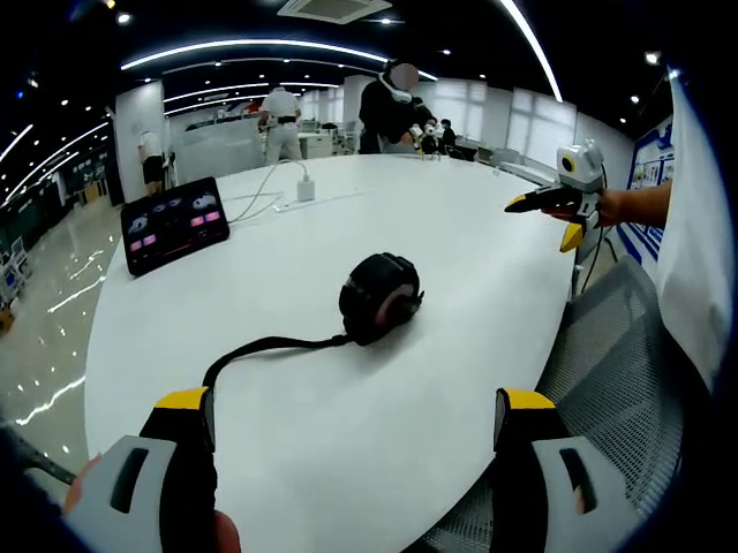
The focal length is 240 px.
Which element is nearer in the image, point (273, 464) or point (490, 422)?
point (273, 464)

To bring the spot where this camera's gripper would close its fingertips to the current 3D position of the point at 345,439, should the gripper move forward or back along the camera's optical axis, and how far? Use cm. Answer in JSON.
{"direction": "forward", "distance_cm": 5.3}

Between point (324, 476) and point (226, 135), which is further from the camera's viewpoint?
point (226, 135)

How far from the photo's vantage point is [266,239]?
42.7 cm

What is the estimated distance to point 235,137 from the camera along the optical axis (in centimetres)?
90.4

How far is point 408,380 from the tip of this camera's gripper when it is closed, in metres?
0.119

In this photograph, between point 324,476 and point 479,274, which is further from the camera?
point 479,274

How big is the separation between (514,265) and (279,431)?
1.522ft

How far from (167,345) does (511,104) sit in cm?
607.8

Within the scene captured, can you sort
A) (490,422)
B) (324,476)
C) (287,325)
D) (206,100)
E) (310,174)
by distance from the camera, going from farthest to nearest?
(206,100), (310,174), (287,325), (490,422), (324,476)

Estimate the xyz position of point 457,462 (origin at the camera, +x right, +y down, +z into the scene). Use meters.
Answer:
(0.080, 0.154, 0.150)

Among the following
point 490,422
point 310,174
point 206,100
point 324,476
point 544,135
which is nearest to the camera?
point 324,476

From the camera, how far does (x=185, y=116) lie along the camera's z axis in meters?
3.985

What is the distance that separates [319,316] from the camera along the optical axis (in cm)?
28.2

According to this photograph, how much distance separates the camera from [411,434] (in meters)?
0.174

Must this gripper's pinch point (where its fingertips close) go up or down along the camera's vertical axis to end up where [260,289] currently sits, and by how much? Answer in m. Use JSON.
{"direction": "up", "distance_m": 0.044}

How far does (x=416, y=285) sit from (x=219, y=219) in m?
0.396

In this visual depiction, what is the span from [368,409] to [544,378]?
22.2 cm

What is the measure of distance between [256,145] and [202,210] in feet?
2.660

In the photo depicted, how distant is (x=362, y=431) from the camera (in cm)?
17.6

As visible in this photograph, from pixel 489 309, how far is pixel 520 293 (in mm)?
91

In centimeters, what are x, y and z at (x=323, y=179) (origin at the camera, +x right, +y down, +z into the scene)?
(-13.3, -34.6, 78.4)

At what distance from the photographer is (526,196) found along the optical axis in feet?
0.978

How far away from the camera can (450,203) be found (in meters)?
0.662

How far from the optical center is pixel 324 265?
1.205 ft

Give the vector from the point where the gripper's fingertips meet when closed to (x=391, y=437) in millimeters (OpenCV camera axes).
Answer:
(21, 74, 57)

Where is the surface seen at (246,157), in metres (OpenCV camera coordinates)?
(-0.555, -0.585, 0.967)
